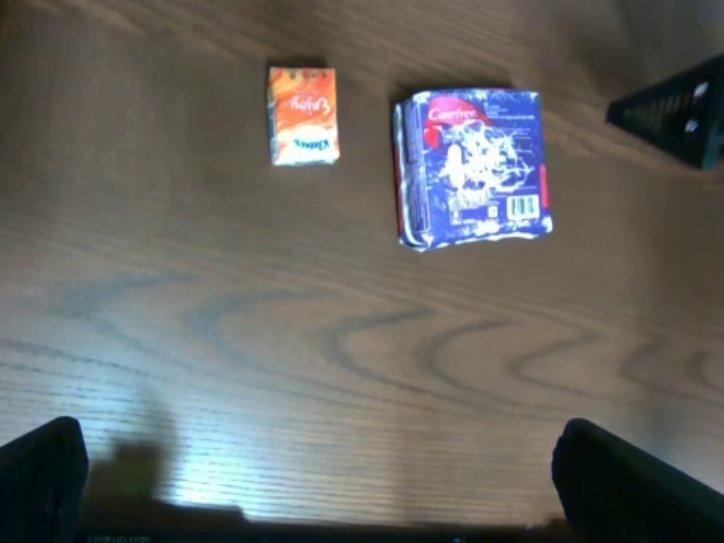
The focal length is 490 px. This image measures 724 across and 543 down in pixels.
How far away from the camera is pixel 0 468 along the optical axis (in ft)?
0.22

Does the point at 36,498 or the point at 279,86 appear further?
the point at 279,86

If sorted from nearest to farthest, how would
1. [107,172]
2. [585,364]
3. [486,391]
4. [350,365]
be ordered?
1. [107,172]
2. [350,365]
3. [486,391]
4. [585,364]

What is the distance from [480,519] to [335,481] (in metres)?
0.16

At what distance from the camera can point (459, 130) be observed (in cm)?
40.4

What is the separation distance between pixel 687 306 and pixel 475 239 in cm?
31.2

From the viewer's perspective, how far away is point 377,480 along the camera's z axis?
1.472 feet

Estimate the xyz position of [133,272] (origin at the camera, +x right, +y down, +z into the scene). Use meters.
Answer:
(-0.183, 0.001, 0.376)

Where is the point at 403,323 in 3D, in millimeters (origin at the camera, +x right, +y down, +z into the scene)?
(37, 48, 455)

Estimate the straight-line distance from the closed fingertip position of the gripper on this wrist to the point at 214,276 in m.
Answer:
0.32

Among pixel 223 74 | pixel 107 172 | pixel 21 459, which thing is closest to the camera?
pixel 21 459

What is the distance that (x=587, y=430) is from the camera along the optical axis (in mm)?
88

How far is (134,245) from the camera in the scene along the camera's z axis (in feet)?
1.23

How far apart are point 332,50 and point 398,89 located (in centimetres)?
6.9

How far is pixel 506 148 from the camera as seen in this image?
421mm

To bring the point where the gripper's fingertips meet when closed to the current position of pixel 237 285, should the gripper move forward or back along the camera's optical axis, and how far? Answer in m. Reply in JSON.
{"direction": "forward", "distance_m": 0.309}

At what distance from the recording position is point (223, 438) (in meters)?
0.40

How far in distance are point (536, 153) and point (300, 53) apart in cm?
22.0

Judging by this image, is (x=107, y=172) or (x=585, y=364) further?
(x=585, y=364)

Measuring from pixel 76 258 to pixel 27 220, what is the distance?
44 mm

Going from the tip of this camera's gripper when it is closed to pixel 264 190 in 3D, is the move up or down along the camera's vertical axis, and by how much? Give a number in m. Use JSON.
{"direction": "up", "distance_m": 0.102}

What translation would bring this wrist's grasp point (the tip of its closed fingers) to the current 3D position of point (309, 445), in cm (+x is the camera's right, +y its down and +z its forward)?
(-3.7, 11.9, 33.2)

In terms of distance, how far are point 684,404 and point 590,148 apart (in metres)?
0.30

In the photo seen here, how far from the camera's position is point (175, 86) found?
1.262ft

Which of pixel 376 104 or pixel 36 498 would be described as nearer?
pixel 36 498

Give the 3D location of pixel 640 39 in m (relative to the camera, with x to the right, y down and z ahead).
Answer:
(0.294, -0.246, 0.545)

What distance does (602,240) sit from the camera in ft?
1.74
